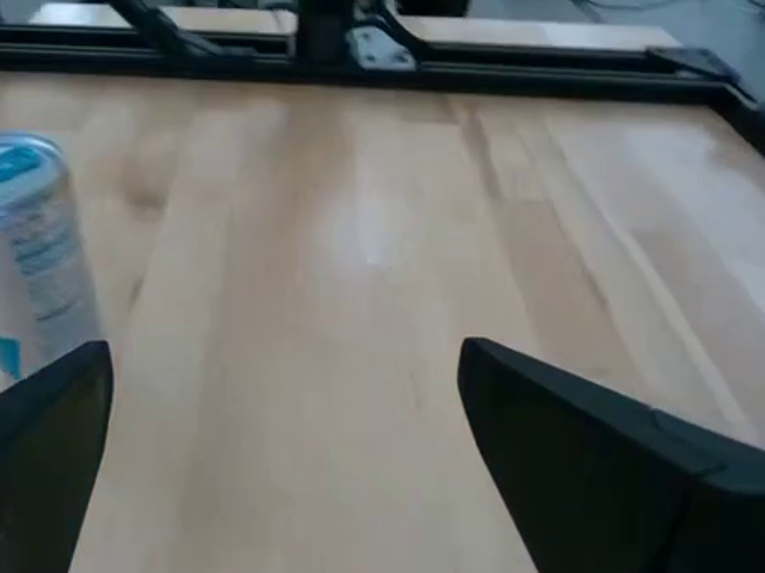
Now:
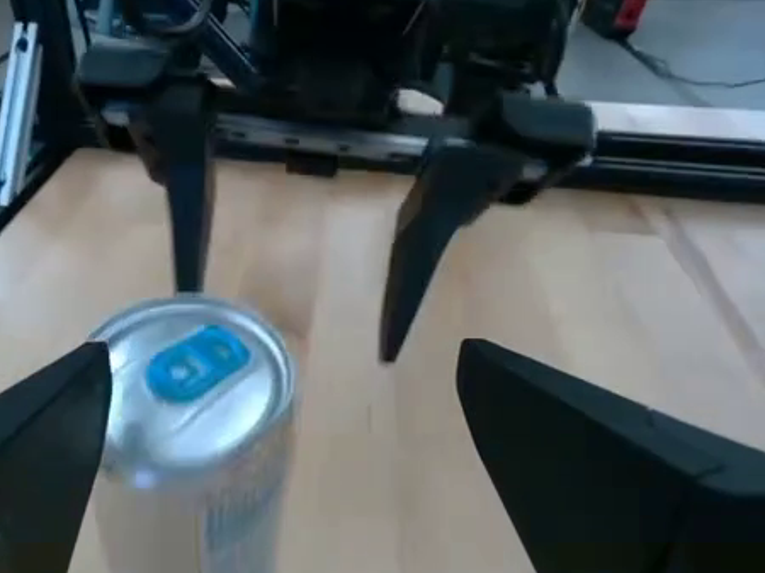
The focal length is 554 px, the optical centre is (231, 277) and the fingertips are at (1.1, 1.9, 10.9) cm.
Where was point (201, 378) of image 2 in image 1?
[7, 170]
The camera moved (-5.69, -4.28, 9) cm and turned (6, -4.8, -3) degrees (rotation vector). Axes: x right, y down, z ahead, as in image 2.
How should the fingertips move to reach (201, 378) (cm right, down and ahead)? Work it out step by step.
Same point in image 1: (7, 170)
Lens distortion: small
Corrected for the turn = (7, 170) rotated by (-6, 4.8, 3) degrees = (66, 222)
Disparity in y = 222 − 378 = -156 px
Pixels from centre = 222 − 277 = -55 px
Depth = (focal length × move down − pixels from centre × move ahead) ÷ disparity = (554 × (-4.28) − (-55) × 9) ÷ (-156) = (-2371.12 − (-495)) ÷ (-156) = -1876.12 ÷ (-156) = 12.0 cm
Right of the camera = (x − centre x) × depth ÷ focal length = (201 − 231) × 12.0 ÷ 554 = -0.6 cm
Down from the camera = (y − centre y) × depth ÷ focal length = (378 − 277) × 12.0 ÷ 554 = 2.2 cm
From the fingertips = (right, down, depth) − fingertips = (-0.6, 2.2, 12.0) − (1.1, 1.9, 10.9) = (-1.7, 0.3, 1.1) cm
Would the fingertips close on that exact spot? maybe
